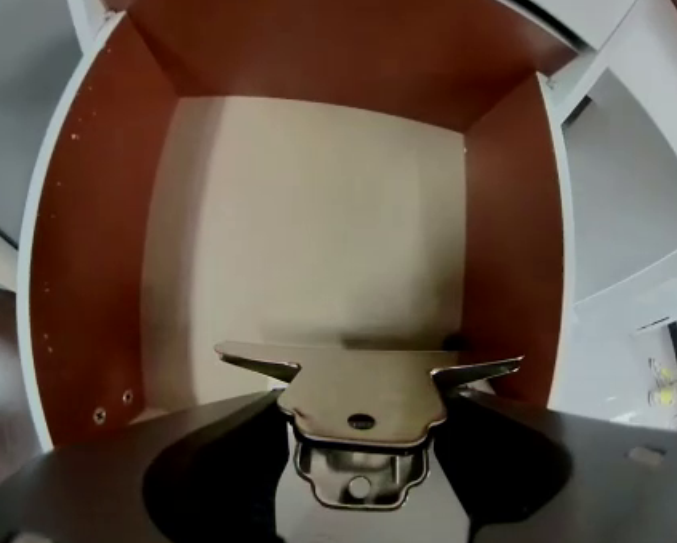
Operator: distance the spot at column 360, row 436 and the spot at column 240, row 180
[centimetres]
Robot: 17.8 cm
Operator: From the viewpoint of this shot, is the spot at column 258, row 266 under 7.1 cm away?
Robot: Nope
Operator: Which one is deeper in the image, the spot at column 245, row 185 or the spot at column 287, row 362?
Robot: The spot at column 245, row 185
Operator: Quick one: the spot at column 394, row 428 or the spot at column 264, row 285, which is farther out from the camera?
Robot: The spot at column 264, row 285
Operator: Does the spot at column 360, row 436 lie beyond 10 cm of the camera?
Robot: Nope
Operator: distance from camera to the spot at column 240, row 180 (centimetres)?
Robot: 17.1 cm
